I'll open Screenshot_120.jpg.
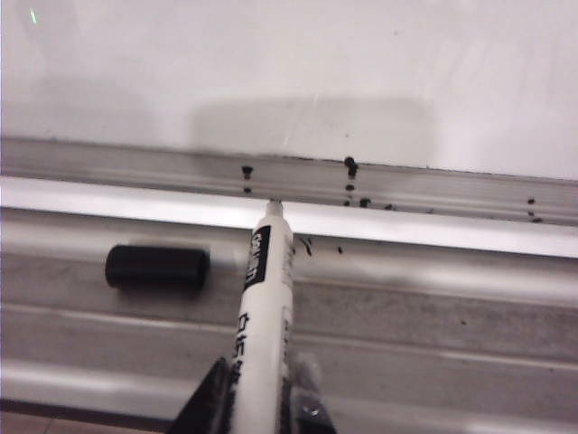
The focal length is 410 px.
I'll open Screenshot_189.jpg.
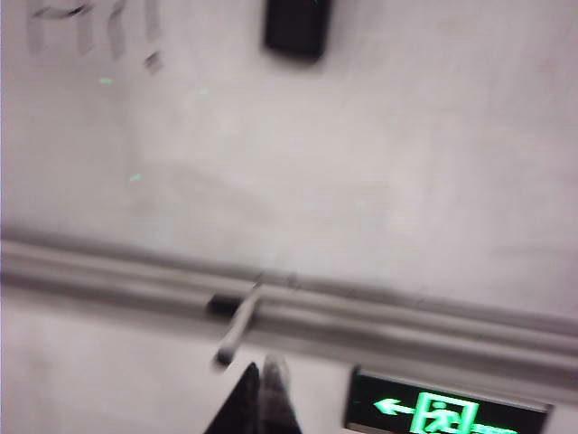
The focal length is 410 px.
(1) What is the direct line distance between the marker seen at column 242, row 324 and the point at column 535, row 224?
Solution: Measured point to point, the marker seen at column 242, row 324 and the point at column 535, row 224 are 11.1 inches apart.
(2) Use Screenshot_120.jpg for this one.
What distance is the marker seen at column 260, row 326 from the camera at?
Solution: As far as I can tell, the marker seen at column 260, row 326 is 4.1 inches from the camera.
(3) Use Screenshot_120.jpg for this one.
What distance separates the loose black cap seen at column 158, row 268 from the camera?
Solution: As far as I can tell, the loose black cap seen at column 158, row 268 is 5.6 inches from the camera.
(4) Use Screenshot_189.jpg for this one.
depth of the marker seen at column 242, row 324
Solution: The distance between the lens and the marker seen at column 242, row 324 is 15.5 inches.
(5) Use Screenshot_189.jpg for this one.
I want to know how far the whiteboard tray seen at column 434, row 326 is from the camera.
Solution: From the lens, the whiteboard tray seen at column 434, row 326 is about 16.6 inches away.
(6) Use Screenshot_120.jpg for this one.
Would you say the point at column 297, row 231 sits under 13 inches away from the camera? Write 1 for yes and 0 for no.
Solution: 1
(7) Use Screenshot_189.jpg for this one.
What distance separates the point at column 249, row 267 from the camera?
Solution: From where the picture was taken, the point at column 249, row 267 is about 17.4 inches away.
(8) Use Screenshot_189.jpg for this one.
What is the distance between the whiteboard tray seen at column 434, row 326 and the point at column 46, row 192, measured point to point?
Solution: Going straight from the whiteboard tray seen at column 434, row 326 to the point at column 46, row 192 covers 17.3 inches.
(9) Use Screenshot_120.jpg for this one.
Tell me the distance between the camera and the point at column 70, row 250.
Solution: From the lens, the point at column 70, row 250 is about 6.1 inches away.
